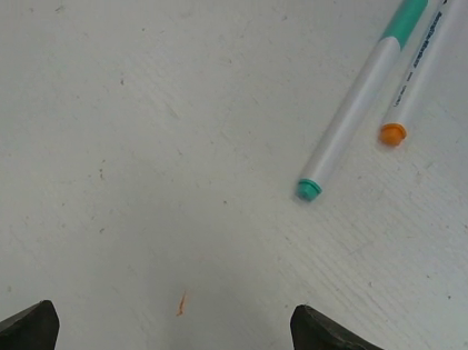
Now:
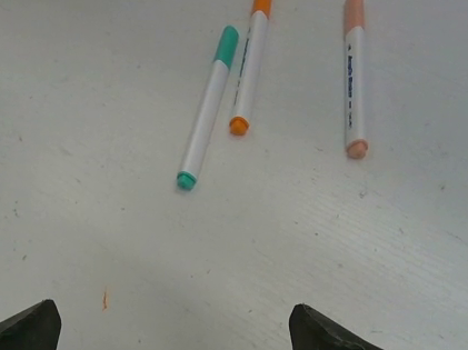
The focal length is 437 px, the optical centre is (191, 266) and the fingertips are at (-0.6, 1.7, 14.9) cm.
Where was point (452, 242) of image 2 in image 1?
out of view
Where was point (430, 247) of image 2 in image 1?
out of view
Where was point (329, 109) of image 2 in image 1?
out of view
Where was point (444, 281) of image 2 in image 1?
out of view
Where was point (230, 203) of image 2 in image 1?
[355, 231]
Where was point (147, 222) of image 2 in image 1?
[249, 227]
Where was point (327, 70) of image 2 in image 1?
out of view
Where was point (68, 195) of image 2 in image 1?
[164, 167]
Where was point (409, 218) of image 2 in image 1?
out of view
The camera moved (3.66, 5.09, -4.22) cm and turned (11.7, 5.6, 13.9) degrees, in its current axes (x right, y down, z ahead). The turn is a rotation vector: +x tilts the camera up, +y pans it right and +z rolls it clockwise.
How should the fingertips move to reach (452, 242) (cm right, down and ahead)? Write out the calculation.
In image 1: out of view, so can't triangulate
Estimated depth: about 25.3 cm
Right of the camera: about 15.3 cm
Down from the camera: about -1.4 cm
Offset = (right, down, depth) - fingertips = (15.3, -1.4, 25.3) - (-0.6, 1.7, 14.9) = (15.9, -3.1, 10.4) cm
Is that point where the fingertips would close? no
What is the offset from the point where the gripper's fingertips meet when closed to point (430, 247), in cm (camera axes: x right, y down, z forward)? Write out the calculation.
In image 1: out of view, so can't triangulate
Estimated depth: about 25.4 cm
Right of the camera: about 14.1 cm
Down from the camera: about -1.1 cm
Offset = (right, down, depth) - fingertips = (14.1, -1.1, 25.4) - (-0.6, 1.7, 14.9) = (14.7, -2.8, 10.5) cm
Is that point where the fingertips would close? no
